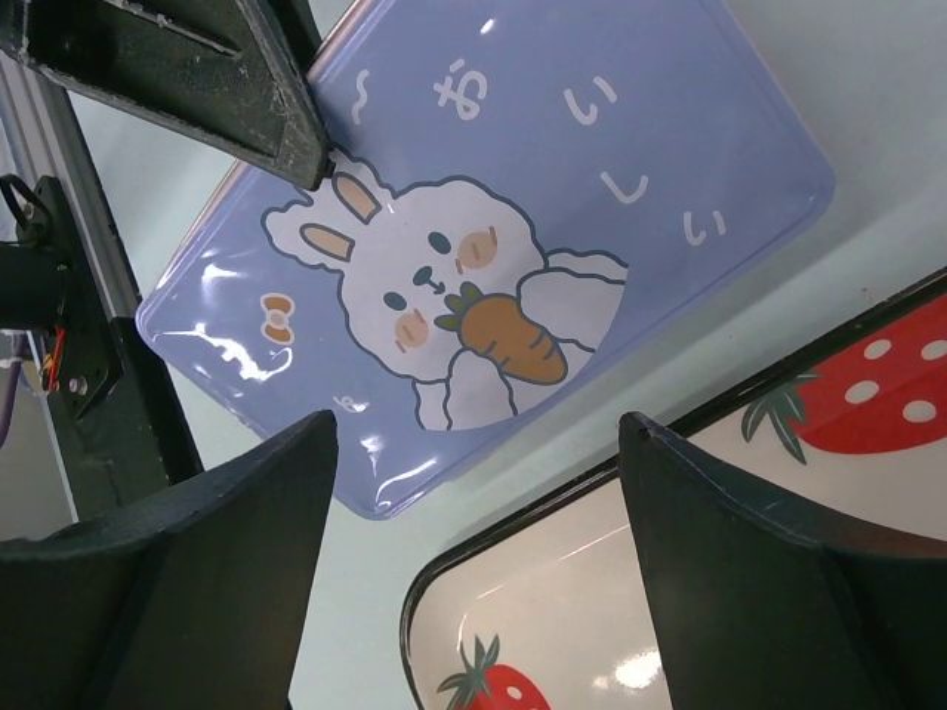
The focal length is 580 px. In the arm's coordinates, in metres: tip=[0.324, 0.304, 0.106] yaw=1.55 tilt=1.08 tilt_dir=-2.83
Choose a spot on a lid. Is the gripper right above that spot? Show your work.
Lid: pixel (489, 222)
Where the gripper would land: (543, 422)
Offset right in the image ≈ 0.002 m
Offset up in the image ≈ 0.055 m
Image right, in the arm's axes = (cos(yaw), sin(yaw)) = (cos(1.55), sin(1.55)) = (0.021, 1.000)
Image up, in the arm's axes = (-sin(yaw), cos(yaw)) = (-1.000, 0.021)
Move = offset right · image right + offset up · image up = 0.002 · (0.021, 1.000) + 0.055 · (-1.000, 0.021) = (-0.055, 0.003) m
Goal = tip + move = (0.324, 0.304) + (-0.055, 0.003) = (0.269, 0.307) m
Length of the move = √((-0.055)² + 0.003²) = 0.055 m
Lined up (within 0.02 m)? 0.055 ≥ 0.02, so no
